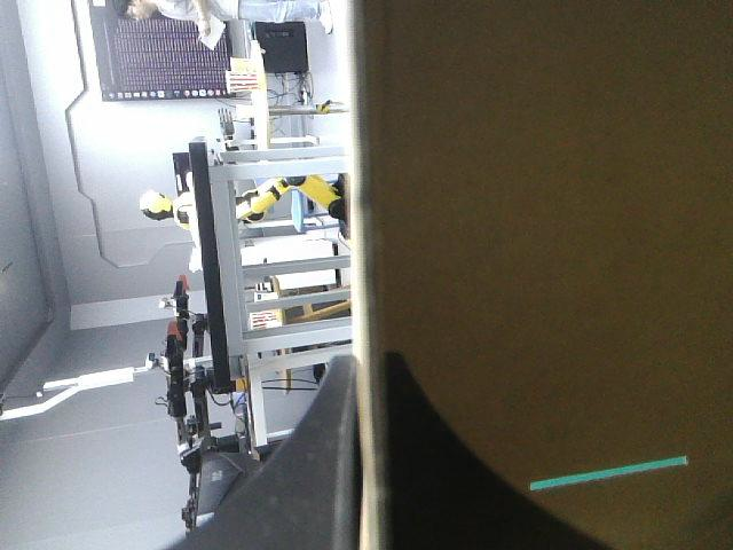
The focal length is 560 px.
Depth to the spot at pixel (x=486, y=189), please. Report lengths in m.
approximately 0.13 m
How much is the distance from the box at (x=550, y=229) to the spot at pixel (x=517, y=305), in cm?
approximately 2 cm
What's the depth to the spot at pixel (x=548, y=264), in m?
approximately 0.13 m
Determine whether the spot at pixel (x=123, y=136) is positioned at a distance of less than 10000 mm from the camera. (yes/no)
yes
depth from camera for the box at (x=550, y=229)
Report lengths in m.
approximately 0.13 m
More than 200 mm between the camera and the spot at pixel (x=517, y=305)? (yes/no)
no
